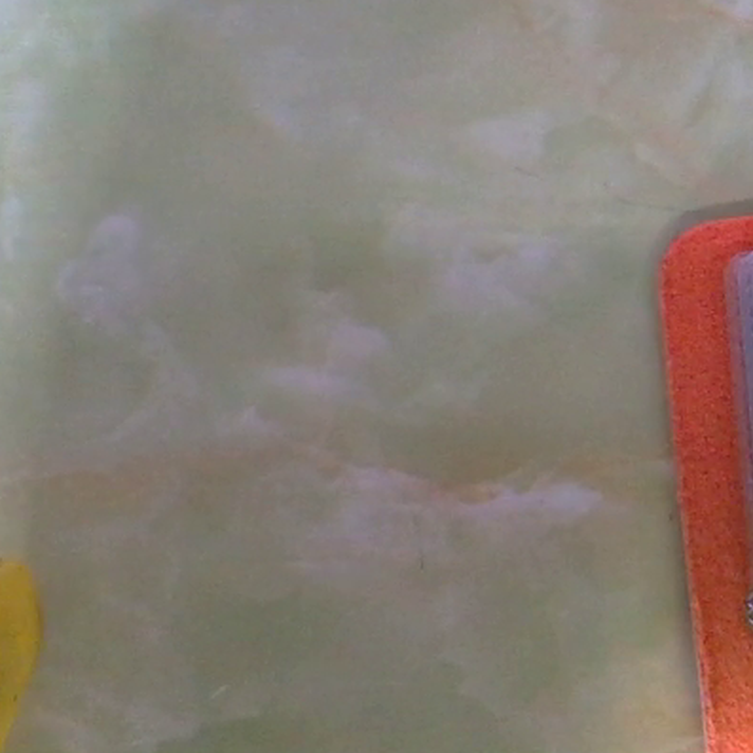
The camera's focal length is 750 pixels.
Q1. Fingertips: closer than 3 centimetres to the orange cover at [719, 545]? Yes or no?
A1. no

